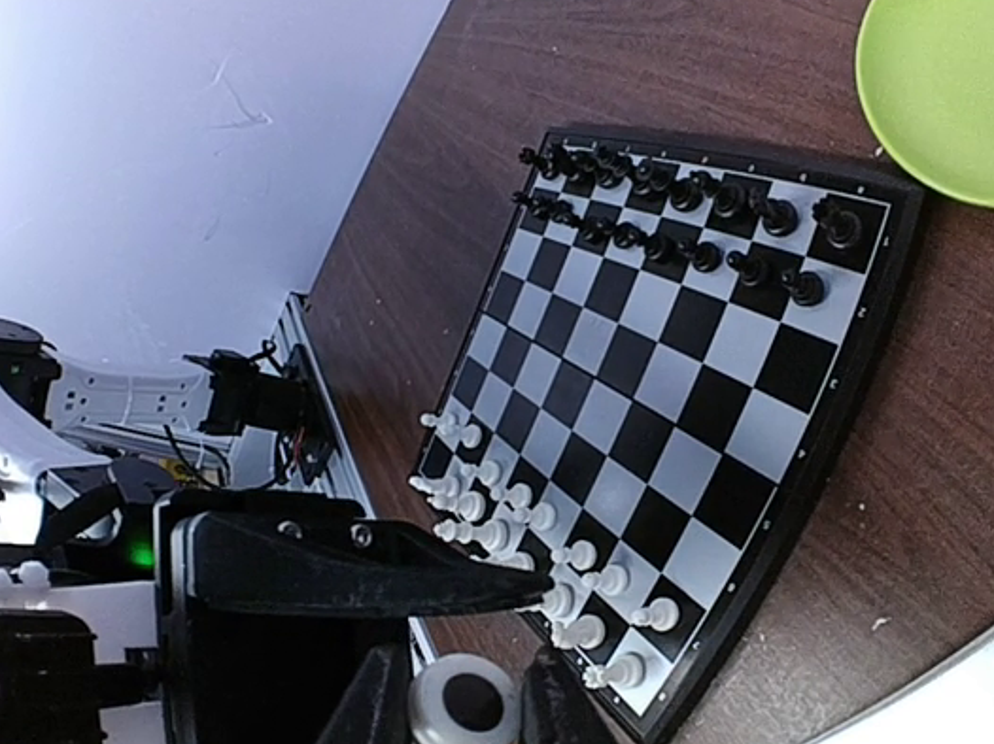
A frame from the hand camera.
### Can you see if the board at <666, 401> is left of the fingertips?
Nope.

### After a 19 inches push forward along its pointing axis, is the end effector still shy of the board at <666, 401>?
Nope.

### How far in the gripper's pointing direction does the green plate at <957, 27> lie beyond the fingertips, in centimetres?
18.4 centimetres.

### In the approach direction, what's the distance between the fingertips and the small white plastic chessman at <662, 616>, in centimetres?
12.5 centimetres.

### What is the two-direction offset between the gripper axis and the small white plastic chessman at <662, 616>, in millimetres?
92 millimetres right; 137 millimetres down.

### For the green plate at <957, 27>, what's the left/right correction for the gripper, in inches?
8.9 inches right.

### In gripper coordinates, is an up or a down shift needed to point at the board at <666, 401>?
Down.

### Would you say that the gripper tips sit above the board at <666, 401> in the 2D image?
Nope.

